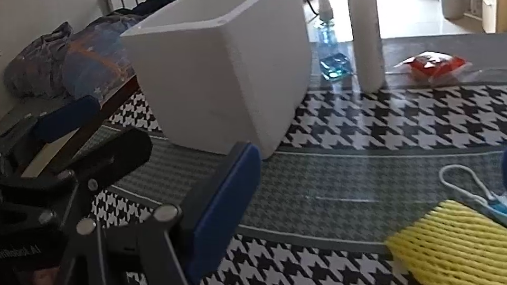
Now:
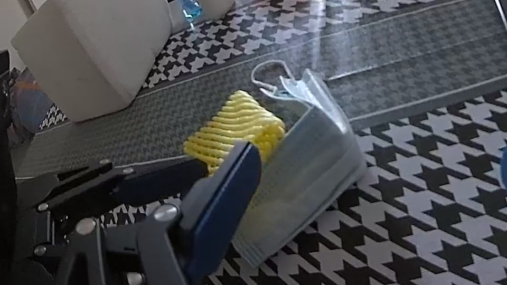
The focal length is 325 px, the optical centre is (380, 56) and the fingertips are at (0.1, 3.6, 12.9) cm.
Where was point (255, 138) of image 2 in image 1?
out of view
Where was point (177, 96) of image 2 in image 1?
[342, 171]
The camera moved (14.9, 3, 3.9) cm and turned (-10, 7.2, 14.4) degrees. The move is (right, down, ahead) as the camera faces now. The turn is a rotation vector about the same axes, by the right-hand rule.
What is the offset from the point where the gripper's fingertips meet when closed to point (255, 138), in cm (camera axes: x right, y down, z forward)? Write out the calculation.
Same point in image 1: out of view, so can't triangulate
Depth by eye ~ 14.0 cm
Right of the camera ~ -5.8 cm
Down from the camera ~ 3.8 cm
Offset = (right, down, depth) - fingertips = (-5.8, 3.8, 14.0) - (0.1, 3.6, 12.9) = (-5.9, 0.2, 1.1) cm
Is that point where the fingertips would close? no
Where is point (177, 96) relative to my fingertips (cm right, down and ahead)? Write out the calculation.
Same point in image 1: (342, 171)
Lens distortion: too large to triangulate
Depth by eye ~ 27.5 cm
Right of the camera ~ -20.2 cm
Down from the camera ~ 4.0 cm
Offset = (right, down, depth) - fingertips = (-20.2, 4.0, 27.5) - (0.1, 3.6, 12.9) = (-20.3, 0.4, 14.6) cm
Is that point where the fingertips would close? no
